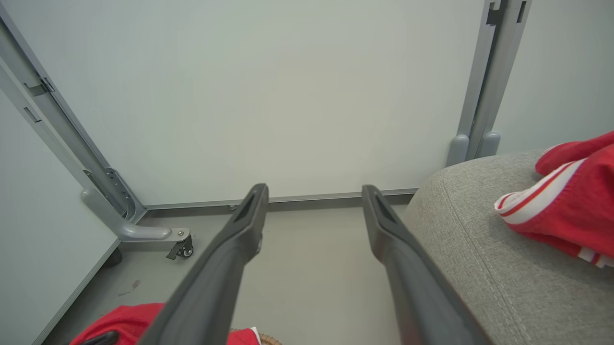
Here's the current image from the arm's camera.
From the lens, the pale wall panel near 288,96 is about fifty-two centimetres away.
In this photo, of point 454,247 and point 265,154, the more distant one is point 265,154.
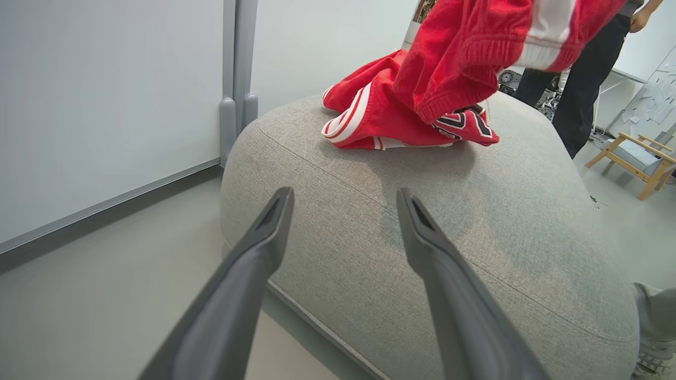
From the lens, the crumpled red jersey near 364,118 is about twenty-eight centimetres away.
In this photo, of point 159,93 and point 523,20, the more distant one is point 159,93.
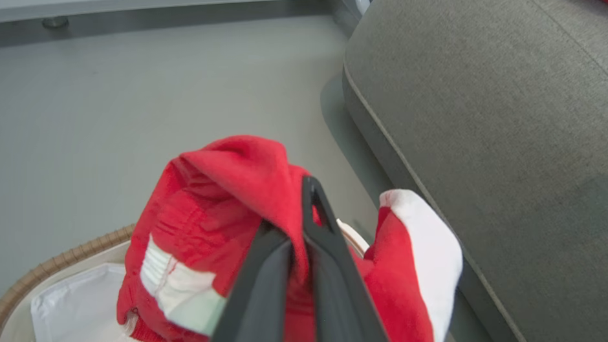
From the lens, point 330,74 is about sixty-four centimetres away.
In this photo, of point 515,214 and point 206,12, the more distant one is point 206,12.
